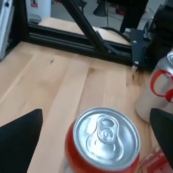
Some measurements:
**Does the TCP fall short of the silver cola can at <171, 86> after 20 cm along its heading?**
no

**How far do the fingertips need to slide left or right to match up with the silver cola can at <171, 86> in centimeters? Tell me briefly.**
From here, 11.3 cm to the right.

